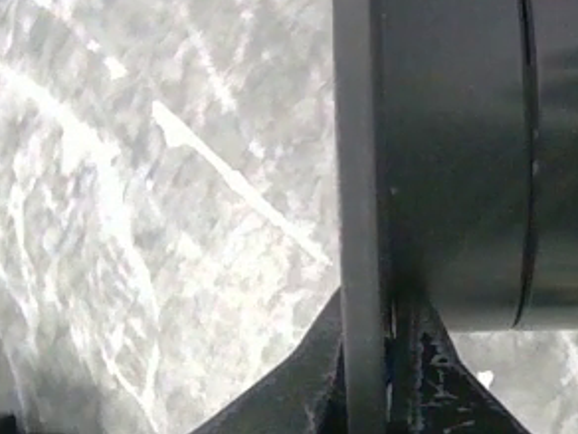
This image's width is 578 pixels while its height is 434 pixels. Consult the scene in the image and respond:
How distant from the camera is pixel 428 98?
0.408 feet

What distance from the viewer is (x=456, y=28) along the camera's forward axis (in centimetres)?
12.5

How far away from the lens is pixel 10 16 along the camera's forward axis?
39.9 cm

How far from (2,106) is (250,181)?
0.129m

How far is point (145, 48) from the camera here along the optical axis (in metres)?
0.369

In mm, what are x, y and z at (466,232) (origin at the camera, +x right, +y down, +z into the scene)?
(28, 2, 131)

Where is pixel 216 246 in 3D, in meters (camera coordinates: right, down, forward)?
(-0.028, 0.012, 0.366)

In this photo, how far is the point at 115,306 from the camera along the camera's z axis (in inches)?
15.54

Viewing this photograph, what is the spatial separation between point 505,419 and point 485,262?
0.050m

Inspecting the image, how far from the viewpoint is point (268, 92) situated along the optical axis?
1.134 ft

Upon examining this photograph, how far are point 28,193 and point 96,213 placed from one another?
0.123 ft

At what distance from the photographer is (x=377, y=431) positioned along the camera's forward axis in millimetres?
85

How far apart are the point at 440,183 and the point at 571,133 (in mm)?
21

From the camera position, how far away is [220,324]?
0.371 meters

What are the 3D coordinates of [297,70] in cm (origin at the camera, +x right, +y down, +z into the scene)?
(0.5, -5.7, 33.8)

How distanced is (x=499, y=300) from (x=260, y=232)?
0.220 metres

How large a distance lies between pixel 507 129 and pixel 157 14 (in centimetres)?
26.4

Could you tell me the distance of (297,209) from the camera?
13.64 inches
